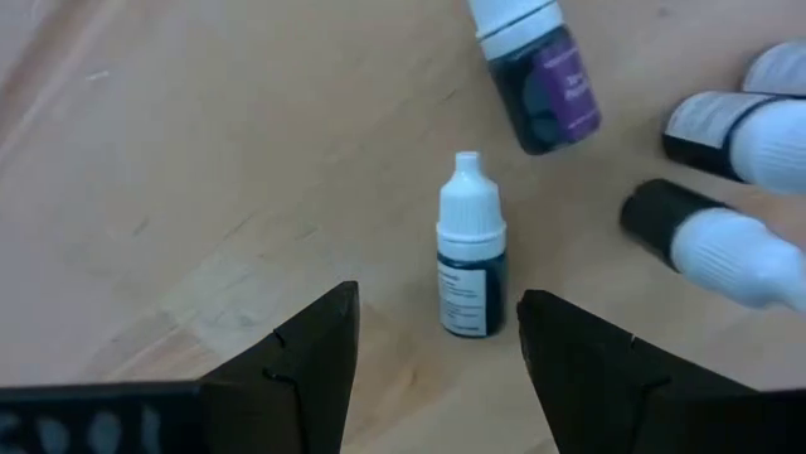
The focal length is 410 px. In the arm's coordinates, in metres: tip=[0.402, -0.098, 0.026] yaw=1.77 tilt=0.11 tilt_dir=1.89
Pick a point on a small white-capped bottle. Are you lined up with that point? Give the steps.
Small white-capped bottle: at (471, 227)
Where the gripper would land: (444, 301)
Error right in the image ≈ 0.006 m
Error up in the image ≈ 0.022 m
Image right, in the arm's axes = (cos(yaw), sin(yaw)) = (cos(1.77), sin(1.77)) = (-0.198, 0.980)
Image up, in the arm's axes = (-sin(yaw), cos(yaw)) = (-0.980, -0.198)
Move = error right × image right + error up × image up = 0.006 × (-0.198, 0.980) + 0.022 × (-0.980, -0.198) = (-0.023, 0.002) m
Target = tip + move = (0.402, -0.098) + (-0.023, 0.002) = (0.379, -0.096) m
Length of the move = √((-0.023)² + 0.002²) = 0.023 m
Lined up (within 0.02 m)? 0.023 ≥ 0.02, so no
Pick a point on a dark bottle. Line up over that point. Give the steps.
Dark bottle: at (527, 42)
Where the gripper would land: (444, 301)
Error right in the image ≈ 0.015 m
Error up in the image ≈ 0.063 m
Image right, in the arm's axes = (cos(yaw), sin(yaw)) = (cos(1.77), sin(1.77)) = (-0.198, 0.980)
Image up, in the arm's axes = (-sin(yaw), cos(yaw)) = (-0.980, -0.198)
Move = error right × image right + error up × image up = 0.015 × (-0.198, 0.980) + 0.063 × (-0.980, -0.198) = (-0.065, 0.002) m
Target = tip + move = (0.402, -0.098) + (-0.065, 0.002) = (0.337, -0.096) m
Length of the move = √((-0.065)² + 0.002²) = 0.065 m
Lined up before the move (within 0.02 m)? 0.065 ≥ 0.02, so no
